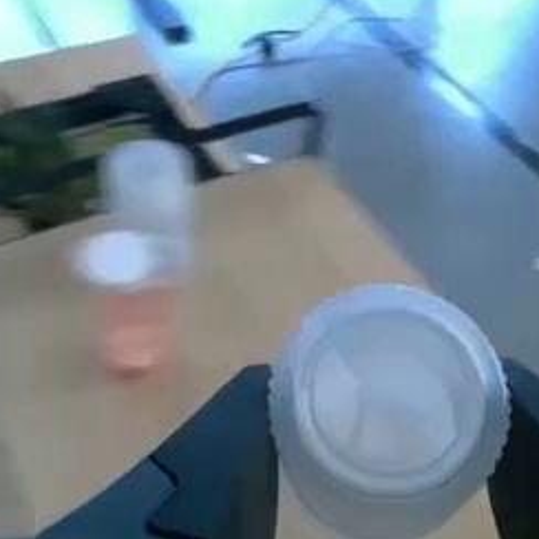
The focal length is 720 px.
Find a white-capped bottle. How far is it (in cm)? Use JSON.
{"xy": [387, 414], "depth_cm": 9.1}
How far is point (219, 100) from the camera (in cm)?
213.6
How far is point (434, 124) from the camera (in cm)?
216.5
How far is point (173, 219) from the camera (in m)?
0.305
